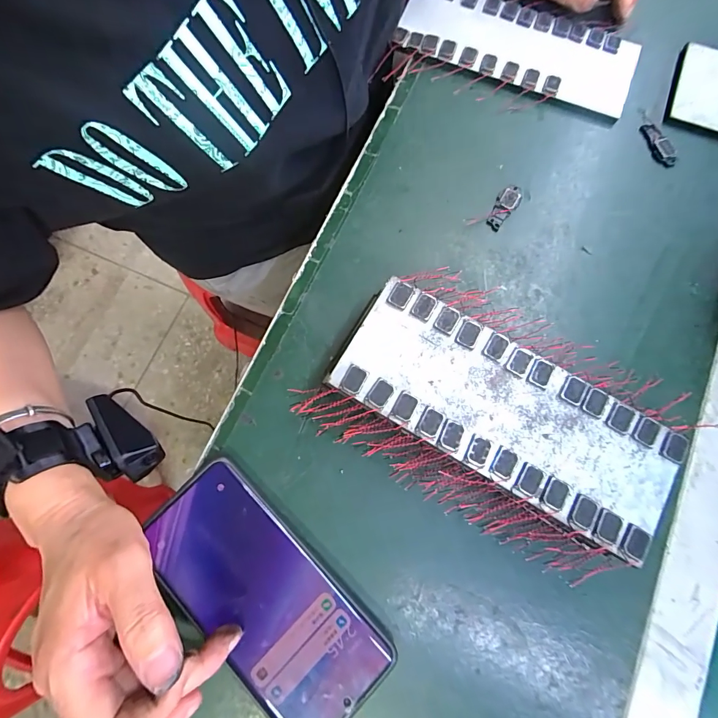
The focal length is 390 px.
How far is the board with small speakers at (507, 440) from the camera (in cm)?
23.2
